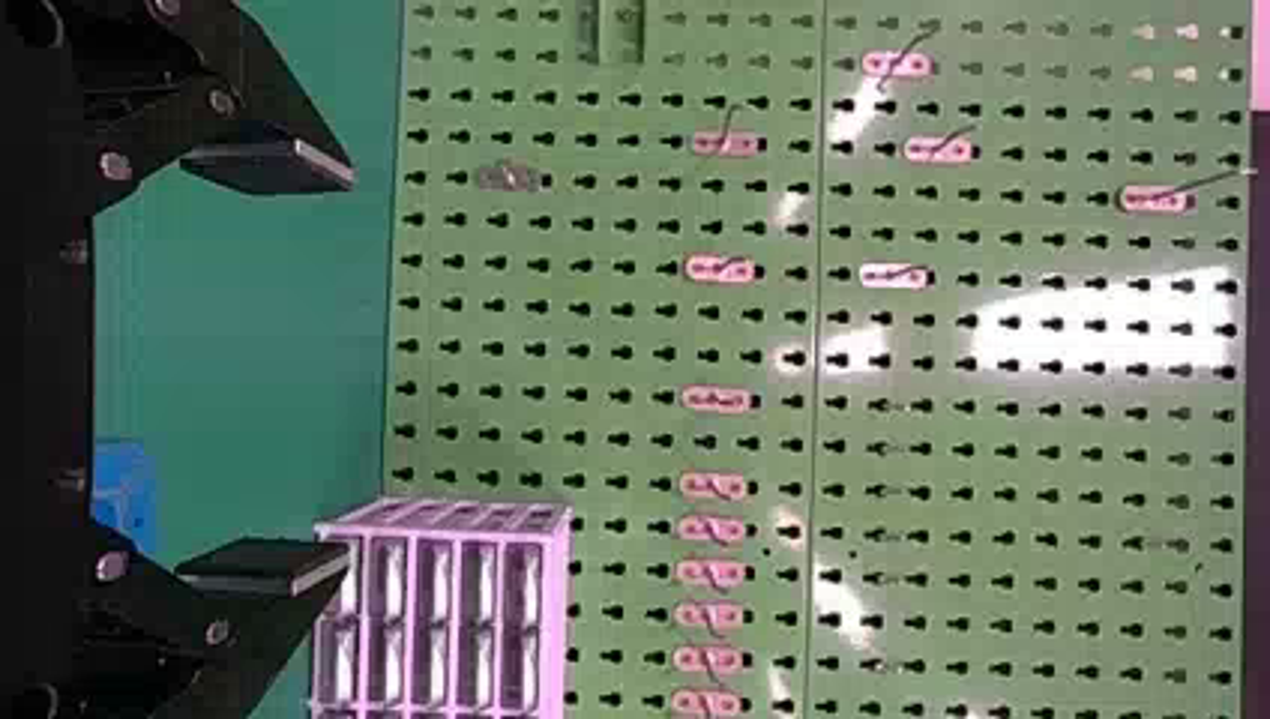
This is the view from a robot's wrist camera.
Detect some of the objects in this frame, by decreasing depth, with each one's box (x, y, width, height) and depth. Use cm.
1. pink pegboard hook: [863, 51, 72, 27]; 75.5 cm
2. pink pegboard hook: [692, 132, 72, 27]; 74.9 cm
3. pink pegboard hook: [686, 255, 72, 30]; 74.7 cm
4. pink pegboard hook: [683, 386, 72, 30]; 74.6 cm
5. pink pegboard hook: [677, 515, 72, 30]; 74.4 cm
6. pink pegboard hook: [860, 264, 75, 27]; 74.3 cm
7. pink pegboard hook: [677, 560, 72, 30]; 74.3 cm
8. pink pegboard hook: [680, 473, 69, 30]; 74.3 cm
9. green pegboard: [386, 0, 863, 719]; 74.2 cm
10. pink pegboard hook: [905, 135, 71, 30]; 74.2 cm
11. pink pegboard hook: [1117, 186, 78, 30]; 74.0 cm
12. pink pegboard hook: [674, 647, 72, 30]; 73.7 cm
13. pink pegboard hook: [674, 602, 72, 33]; 73.7 cm
14. pink storage rack: [309, 497, 263, 222]; 58.5 cm
15. blue plastic object: [93, 440, 66, 117]; 24.4 cm

